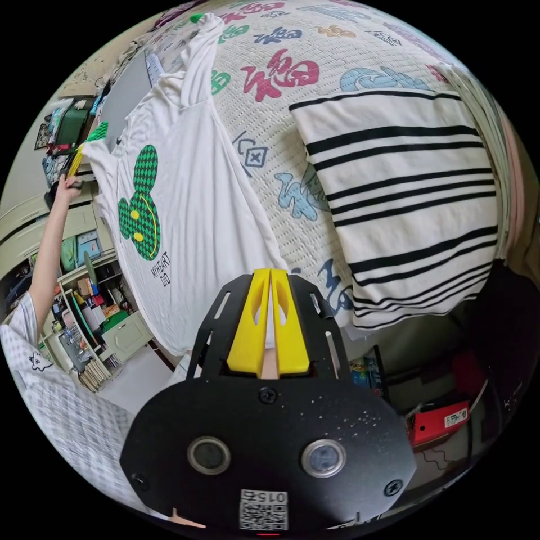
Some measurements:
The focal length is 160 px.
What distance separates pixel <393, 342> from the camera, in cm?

I'd estimate 59.6cm.

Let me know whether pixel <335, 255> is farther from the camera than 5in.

yes

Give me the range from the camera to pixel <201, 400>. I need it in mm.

Approximately 41mm.

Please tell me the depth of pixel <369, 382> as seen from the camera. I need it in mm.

The depth is 545mm.

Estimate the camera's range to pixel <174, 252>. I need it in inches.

The depth is 9.3in.

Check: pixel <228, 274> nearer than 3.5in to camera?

no

